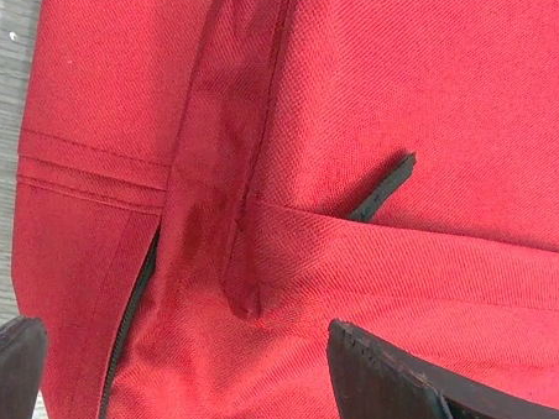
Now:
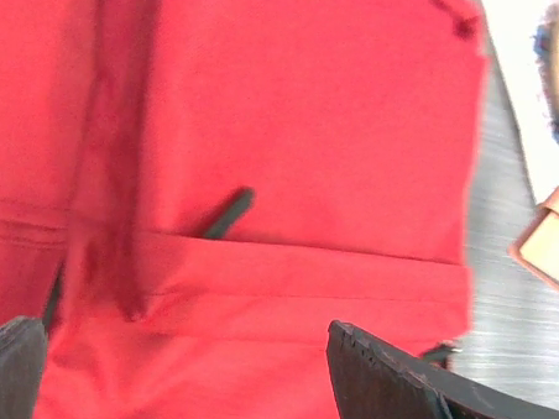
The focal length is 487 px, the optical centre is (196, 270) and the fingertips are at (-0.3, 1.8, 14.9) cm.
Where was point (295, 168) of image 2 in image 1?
[473, 131]
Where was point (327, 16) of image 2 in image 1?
out of view
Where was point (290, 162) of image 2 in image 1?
[467, 121]
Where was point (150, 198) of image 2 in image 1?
[282, 160]
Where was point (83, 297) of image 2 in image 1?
[180, 276]
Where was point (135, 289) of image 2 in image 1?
[250, 276]
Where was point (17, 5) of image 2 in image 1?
out of view
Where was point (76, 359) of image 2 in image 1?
[165, 351]
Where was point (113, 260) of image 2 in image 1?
[221, 234]
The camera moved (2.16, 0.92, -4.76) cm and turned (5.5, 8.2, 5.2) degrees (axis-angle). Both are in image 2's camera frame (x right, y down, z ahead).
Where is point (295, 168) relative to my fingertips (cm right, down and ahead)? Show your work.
In image 1: (473, 131)
Lens distortion: small
Corrected for the turn = (473, 131) rotated by (-5.5, -8.2, -5.2) degrees = (372, 168)
Shift in x = 372 - 295 = 77 px
Pixels from centre = 372 - 196 = 176 px
Depth = (focal length · move right - pixels from centre · move ahead) / shift = (487 · 2.16 - 176 · (-4.76)) / 77 = (1051.92 - (-837.76)) / 77 = 1889.68 / 77 = 24.5 cm
Right of the camera = (x - centre x) · depth / focal length = (295 - 196) · 24.5 / 487 = 5.0 cm
Down from the camera = (y - centre y) · depth / focal length = (168 - 270) · 24.5 / 487 = -5.1 cm
From the fingertips = (right, down, depth) - fingertips = (5.0, -5.1, 24.5) - (-0.3, 1.8, 14.9) = (5.3, -6.9, 9.6) cm
Is that point where the fingertips would close? no
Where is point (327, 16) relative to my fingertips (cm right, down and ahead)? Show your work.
In image 1: out of view, so can't triangulate
Estimated depth ≈ 23.8 cm
Right of the camera ≈ 6.4 cm
Down from the camera ≈ -12.6 cm
From the fingertips = (right, down, depth) - fingertips = (6.4, -12.6, 23.8) - (-0.3, 1.8, 14.9) = (6.7, -14.4, 8.9) cm
Is that point where the fingertips would close? no
